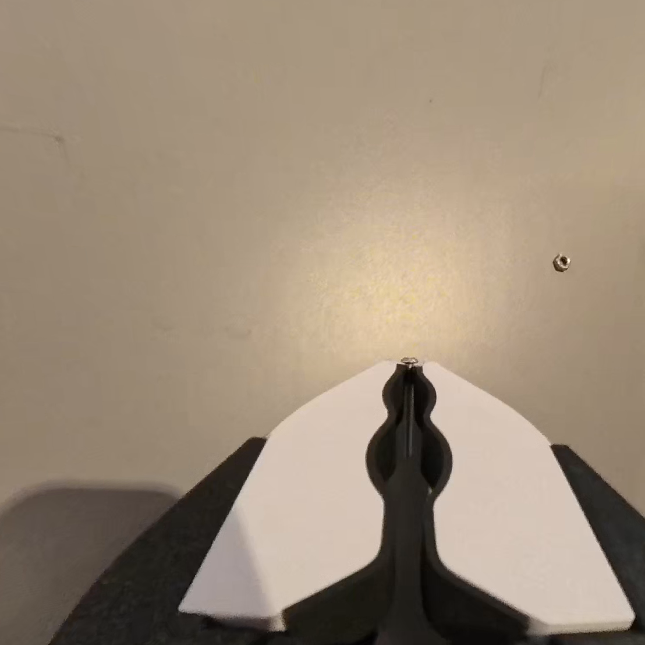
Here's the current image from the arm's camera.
true distance the surface at (304, 357) to the surface at (589, 248) = 111 mm.
line length the surface at (246, 571) to the surface at (43, 61) = 148 mm.
depth reading for the surface at (415, 511) = 140 mm.
